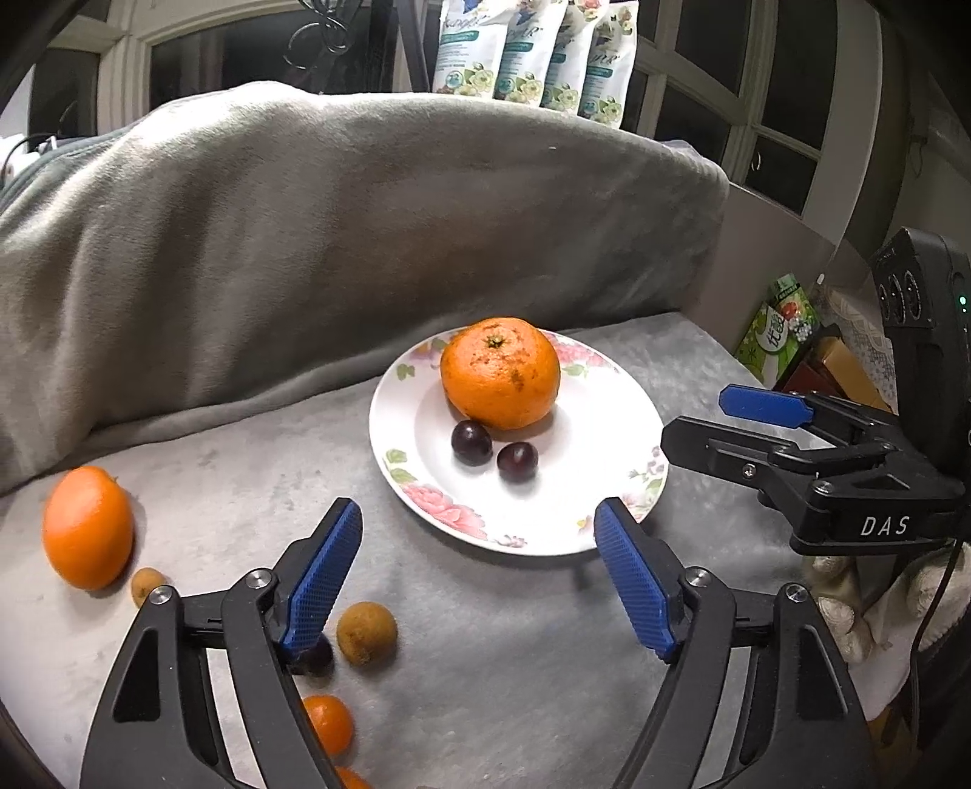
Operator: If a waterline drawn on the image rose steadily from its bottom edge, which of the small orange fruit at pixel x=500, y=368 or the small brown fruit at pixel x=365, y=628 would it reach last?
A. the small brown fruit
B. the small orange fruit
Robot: B. the small orange fruit
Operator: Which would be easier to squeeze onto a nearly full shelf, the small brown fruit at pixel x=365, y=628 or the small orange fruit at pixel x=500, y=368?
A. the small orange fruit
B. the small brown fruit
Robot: B. the small brown fruit
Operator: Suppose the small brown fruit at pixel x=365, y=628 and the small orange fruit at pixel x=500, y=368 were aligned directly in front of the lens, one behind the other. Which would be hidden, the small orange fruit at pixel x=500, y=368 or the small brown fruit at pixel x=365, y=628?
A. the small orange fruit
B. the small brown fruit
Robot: A. the small orange fruit
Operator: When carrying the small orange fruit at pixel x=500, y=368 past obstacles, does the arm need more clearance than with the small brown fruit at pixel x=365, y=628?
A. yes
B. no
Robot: A. yes
